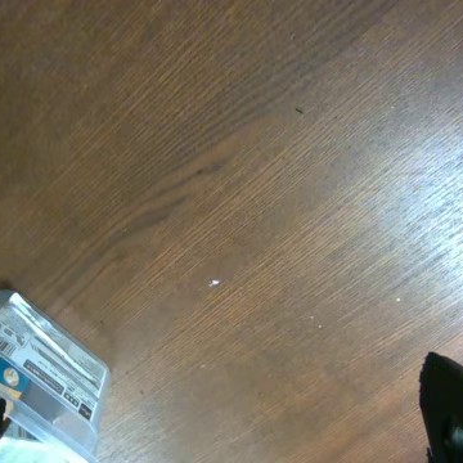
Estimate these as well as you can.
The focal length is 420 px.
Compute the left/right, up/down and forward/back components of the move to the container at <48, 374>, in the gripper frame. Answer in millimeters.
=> left 92 millimeters, then down 126 millimeters, then forward 134 millimeters
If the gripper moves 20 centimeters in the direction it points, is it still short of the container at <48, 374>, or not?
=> no
